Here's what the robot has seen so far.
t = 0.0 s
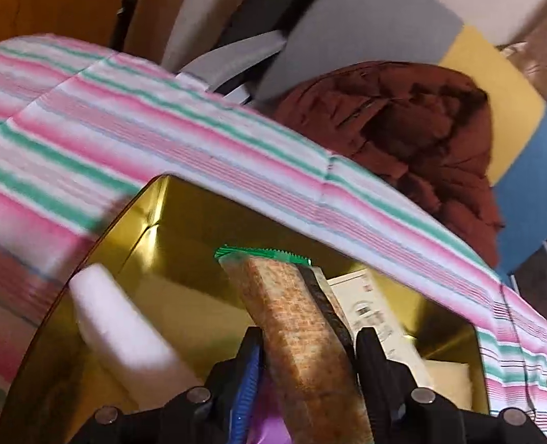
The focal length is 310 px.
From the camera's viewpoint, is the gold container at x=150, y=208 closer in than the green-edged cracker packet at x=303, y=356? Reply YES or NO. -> NO
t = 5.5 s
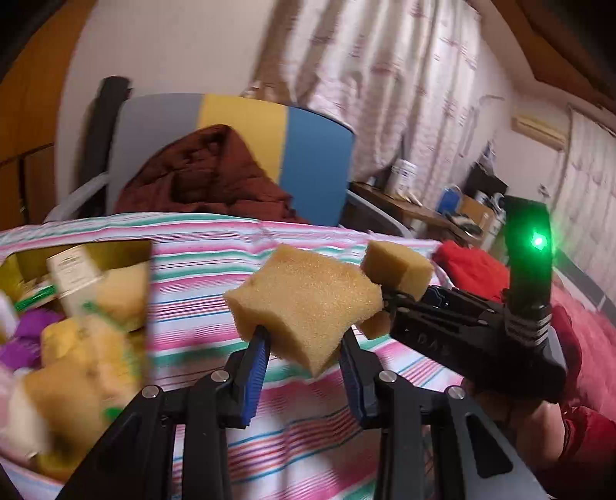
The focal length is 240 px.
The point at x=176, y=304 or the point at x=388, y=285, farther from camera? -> the point at x=176, y=304
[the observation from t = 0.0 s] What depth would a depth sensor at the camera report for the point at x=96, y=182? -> about 21.8 centimetres
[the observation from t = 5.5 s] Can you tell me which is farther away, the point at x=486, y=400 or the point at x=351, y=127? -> the point at x=351, y=127
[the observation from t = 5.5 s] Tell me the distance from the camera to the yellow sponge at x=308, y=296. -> about 11.4 centimetres
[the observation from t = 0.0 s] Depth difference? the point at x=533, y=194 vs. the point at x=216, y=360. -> about 60.1 centimetres
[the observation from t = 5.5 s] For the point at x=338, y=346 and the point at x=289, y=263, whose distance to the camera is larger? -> the point at x=289, y=263
